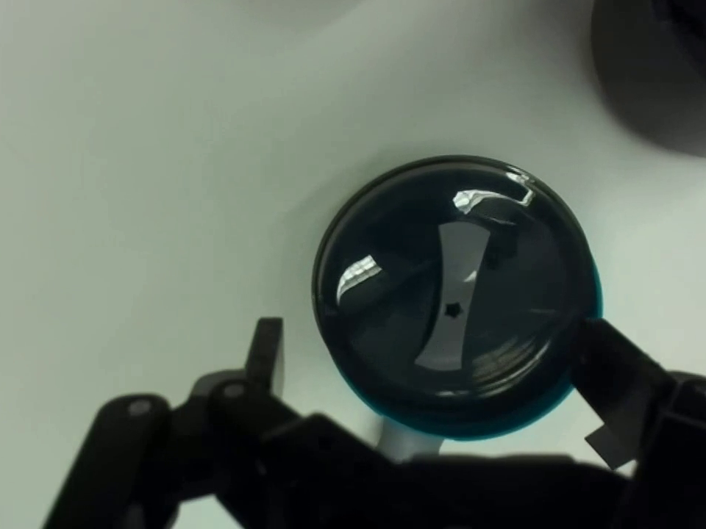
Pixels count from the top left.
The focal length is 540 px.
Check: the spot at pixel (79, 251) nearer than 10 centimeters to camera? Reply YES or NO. NO
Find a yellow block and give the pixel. not visible
